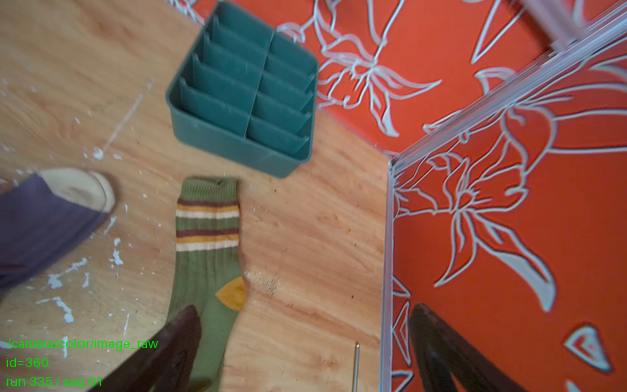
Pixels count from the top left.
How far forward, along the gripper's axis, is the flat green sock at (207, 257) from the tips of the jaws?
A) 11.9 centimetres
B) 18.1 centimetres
B) 18.1 centimetres
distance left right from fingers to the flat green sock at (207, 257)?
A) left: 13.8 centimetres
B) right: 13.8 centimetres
A) left: 13.8 centimetres
